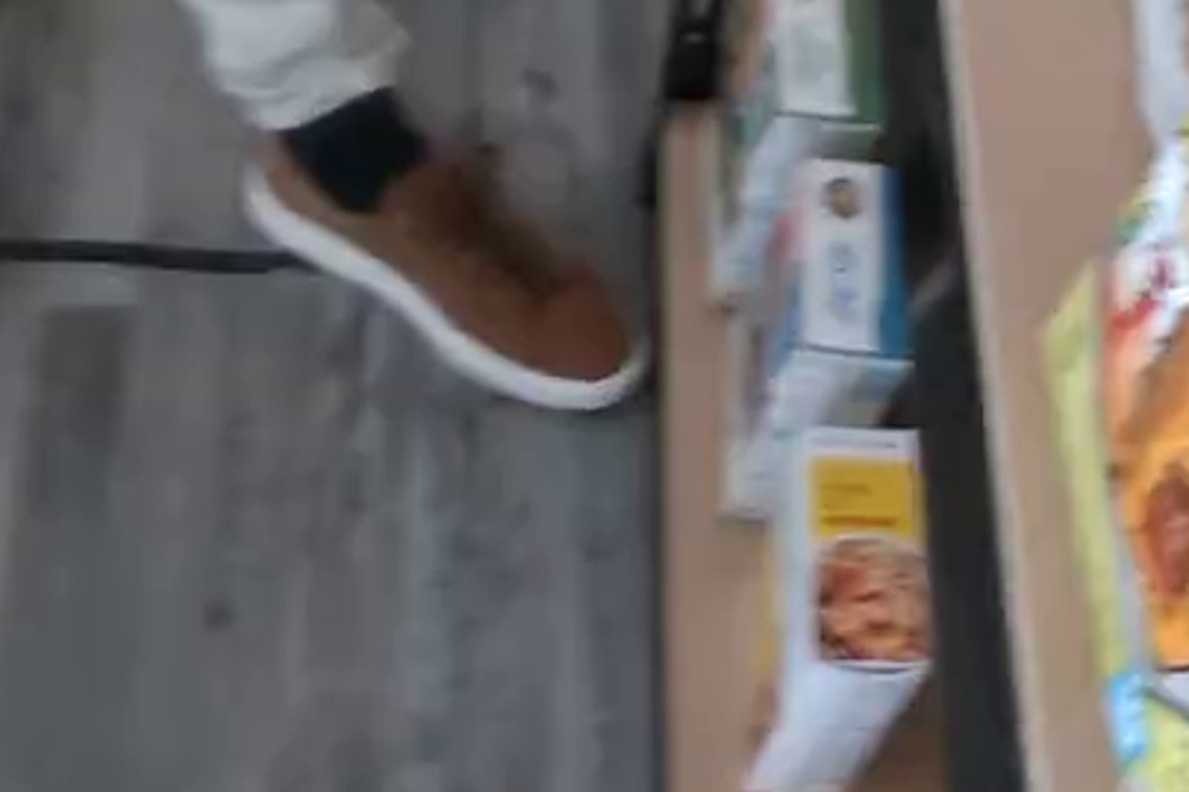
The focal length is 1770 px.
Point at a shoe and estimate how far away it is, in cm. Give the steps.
Location: (522, 316)
Edge pixels: (409, 326), (499, 198)
Size in the image = √((499 − 409)² + (326 − 198)²) = 156 px
Actual size ≈ 10.6 cm
Depth = focal length × actual size ÷ size in the image = 1770 × 10.6 ÷ 156 = 120.3 cm
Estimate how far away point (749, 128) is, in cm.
107.1
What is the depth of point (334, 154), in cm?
113.2
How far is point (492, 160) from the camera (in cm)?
120.0
